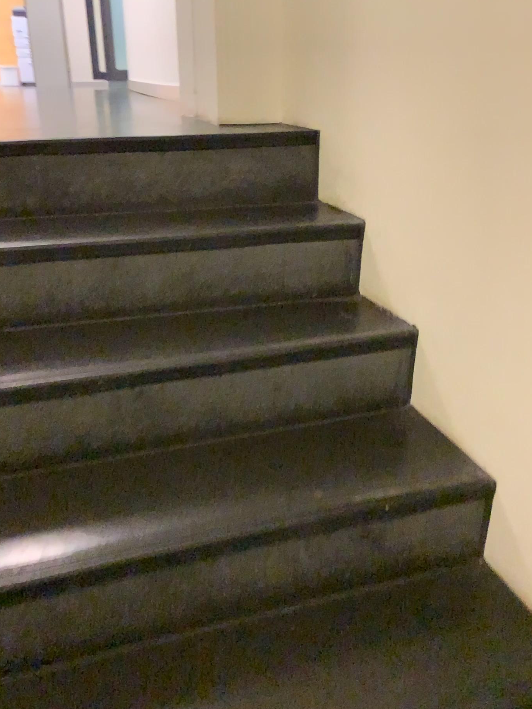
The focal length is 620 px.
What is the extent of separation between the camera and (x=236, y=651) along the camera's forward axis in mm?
941

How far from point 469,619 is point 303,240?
0.80m

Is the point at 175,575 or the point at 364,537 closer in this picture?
the point at 175,575

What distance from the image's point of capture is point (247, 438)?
1174 mm

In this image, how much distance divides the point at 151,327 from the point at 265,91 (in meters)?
0.86

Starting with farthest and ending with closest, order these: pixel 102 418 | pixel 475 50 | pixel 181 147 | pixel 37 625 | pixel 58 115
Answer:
pixel 58 115 → pixel 181 147 → pixel 102 418 → pixel 475 50 → pixel 37 625

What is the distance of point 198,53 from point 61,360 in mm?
1355

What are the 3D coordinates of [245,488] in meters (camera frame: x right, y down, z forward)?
(-0.03, 0.22, 1.04)

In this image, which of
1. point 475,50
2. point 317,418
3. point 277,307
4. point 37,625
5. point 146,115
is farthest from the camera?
point 146,115

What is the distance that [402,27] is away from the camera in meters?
1.12

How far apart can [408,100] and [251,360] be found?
558 mm

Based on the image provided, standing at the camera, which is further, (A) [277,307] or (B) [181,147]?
(B) [181,147]

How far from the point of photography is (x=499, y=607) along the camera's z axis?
102 cm

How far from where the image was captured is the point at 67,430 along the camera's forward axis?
1.07 m

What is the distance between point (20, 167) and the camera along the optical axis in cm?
137

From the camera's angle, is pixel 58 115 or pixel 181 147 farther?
pixel 58 115

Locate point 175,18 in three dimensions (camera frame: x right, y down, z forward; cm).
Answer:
(-30, -110, 202)

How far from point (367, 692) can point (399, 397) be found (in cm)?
56

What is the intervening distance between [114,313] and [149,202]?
13.1 inches

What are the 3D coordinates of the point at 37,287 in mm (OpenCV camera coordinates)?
(-448, -133, 1214)

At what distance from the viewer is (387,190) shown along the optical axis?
1.25m

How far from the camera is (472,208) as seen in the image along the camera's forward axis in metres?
1.00

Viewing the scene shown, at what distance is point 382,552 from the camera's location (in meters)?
1.04
